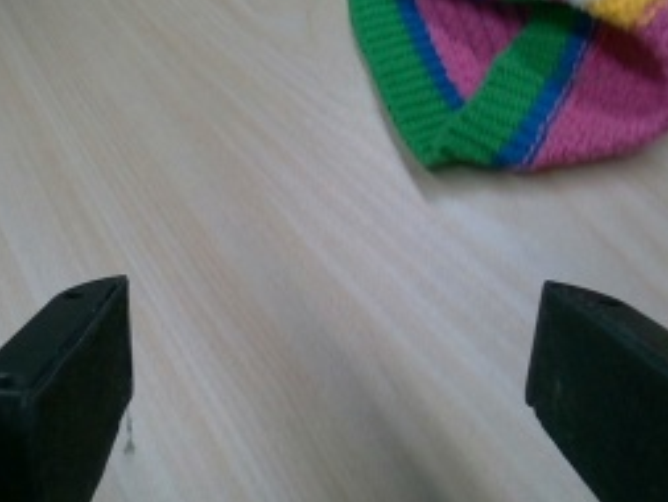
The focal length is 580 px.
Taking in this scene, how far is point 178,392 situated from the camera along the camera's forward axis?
156 mm

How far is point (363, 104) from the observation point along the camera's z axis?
0.635 feet

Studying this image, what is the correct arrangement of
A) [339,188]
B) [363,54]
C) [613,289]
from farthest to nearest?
[363,54] > [339,188] > [613,289]

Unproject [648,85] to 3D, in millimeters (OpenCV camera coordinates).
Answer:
(86, -46, 170)

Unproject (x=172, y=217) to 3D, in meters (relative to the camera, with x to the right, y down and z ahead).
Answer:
(-0.052, -0.011, 0.183)

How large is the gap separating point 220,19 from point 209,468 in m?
0.166

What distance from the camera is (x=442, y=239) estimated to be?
0.167m

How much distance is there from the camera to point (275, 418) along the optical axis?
5.87 inches

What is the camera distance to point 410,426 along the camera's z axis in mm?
145

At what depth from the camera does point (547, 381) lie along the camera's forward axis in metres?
0.093

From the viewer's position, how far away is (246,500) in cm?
14.1

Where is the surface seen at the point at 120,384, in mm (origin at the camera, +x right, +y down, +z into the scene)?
(-33, 20, 84)

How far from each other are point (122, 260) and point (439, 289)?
0.098 meters

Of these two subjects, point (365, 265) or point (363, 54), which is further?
point (363, 54)

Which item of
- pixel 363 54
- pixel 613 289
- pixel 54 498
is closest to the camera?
pixel 54 498

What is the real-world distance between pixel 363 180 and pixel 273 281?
42mm

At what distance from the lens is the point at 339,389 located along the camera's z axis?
0.151 m

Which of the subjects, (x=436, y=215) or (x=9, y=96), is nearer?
(x=436, y=215)

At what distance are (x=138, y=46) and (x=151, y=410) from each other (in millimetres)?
145

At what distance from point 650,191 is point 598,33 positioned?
5.0cm

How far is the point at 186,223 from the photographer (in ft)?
0.593

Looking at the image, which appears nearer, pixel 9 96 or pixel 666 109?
pixel 666 109

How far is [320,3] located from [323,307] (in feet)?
0.401
